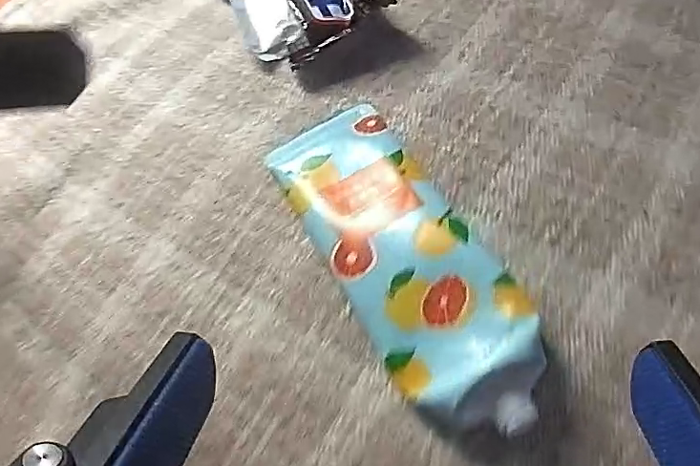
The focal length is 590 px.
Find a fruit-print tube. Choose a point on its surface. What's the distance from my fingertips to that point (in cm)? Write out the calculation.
Where the fingertips would meet: at (424, 339), depth ~ 12.9 cm
Fruit-print tube: at (409, 266), depth ~ 14.1 cm
Ahead = object depth - fingertip depth = 14.1 - 12.9 = 1.2 cm
Right of the fingertips ~ -0.4 cm
Down from the fingertips ~ -1.5 cm
Total distance = sqrt(ahead**2 + right**2 + down**2) = sqrt(1.2**2 + (-0.4)**2 + (-1.5)**2) = 2.0 cm
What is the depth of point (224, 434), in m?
0.13
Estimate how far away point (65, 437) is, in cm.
13.2
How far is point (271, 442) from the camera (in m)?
0.13
